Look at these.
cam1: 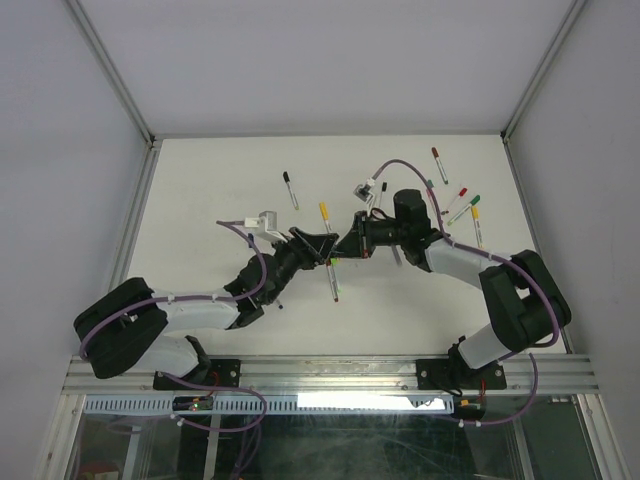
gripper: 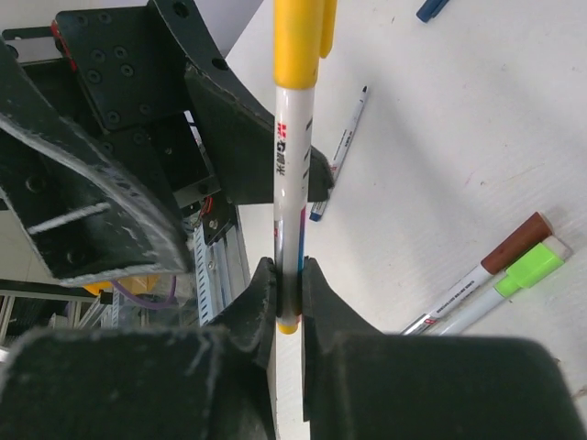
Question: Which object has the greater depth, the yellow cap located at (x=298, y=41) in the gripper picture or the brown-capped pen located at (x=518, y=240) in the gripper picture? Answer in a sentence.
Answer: I think the brown-capped pen.

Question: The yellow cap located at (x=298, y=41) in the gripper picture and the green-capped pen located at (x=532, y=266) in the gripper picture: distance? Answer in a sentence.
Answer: That's roughly 181 mm.

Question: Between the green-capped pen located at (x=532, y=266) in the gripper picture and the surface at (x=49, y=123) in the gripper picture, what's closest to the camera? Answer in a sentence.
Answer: The surface at (x=49, y=123) in the gripper picture sits closer.

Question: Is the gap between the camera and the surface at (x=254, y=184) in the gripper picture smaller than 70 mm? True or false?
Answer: False

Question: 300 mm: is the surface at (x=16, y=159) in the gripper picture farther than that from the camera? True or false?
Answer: False

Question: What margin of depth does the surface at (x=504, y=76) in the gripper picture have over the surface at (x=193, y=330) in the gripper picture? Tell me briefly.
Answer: About 203 mm further away.

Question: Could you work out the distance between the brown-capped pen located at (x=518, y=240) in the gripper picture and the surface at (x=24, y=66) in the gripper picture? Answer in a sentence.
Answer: It's about 252 mm.

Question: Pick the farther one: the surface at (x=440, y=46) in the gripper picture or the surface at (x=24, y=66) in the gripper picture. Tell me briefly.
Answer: Farther: the surface at (x=440, y=46) in the gripper picture

